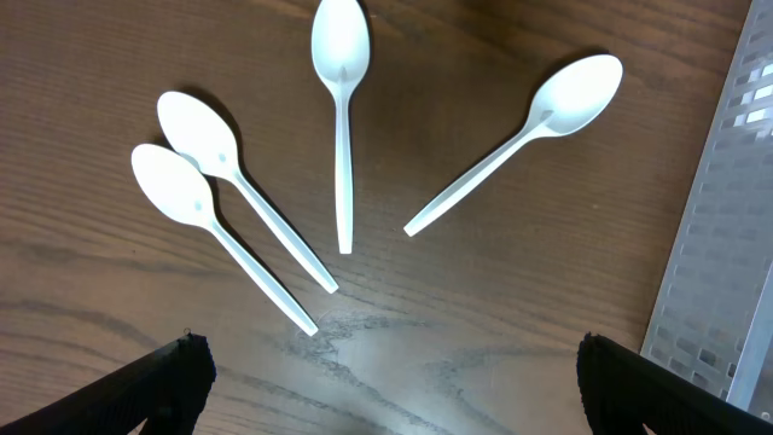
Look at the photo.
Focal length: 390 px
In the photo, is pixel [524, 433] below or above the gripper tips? below
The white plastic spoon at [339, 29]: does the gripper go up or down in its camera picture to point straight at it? up
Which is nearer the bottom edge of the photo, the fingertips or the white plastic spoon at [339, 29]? the fingertips
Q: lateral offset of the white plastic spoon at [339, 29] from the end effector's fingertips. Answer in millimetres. left by 31
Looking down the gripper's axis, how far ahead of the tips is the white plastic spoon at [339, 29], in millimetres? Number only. 204
